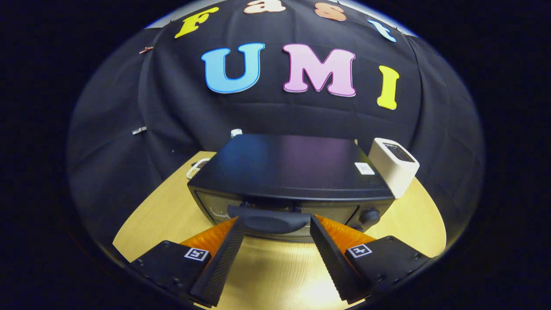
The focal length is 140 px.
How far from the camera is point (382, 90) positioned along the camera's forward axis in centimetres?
61.6

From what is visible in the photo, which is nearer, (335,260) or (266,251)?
(335,260)

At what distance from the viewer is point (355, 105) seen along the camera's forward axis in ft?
2.29

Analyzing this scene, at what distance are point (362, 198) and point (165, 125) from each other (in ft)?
3.32

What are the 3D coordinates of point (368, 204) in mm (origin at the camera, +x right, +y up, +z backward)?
(134, -80, -164)

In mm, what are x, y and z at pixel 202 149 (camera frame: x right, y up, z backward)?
(-464, 47, -838)

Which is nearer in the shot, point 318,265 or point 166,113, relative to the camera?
point 318,265

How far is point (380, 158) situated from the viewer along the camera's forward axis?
1.330 feet

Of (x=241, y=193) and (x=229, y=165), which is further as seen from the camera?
(x=229, y=165)

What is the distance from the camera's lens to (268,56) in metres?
0.60

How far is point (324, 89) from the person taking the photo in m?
0.68

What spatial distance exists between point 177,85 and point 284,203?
947 mm

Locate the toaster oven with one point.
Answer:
(283, 172)

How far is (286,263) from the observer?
0.21m

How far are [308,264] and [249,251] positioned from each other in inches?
5.04

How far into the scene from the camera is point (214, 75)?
653 millimetres

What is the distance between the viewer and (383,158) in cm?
38.6

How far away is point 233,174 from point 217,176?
27 millimetres

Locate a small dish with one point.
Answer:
(195, 168)
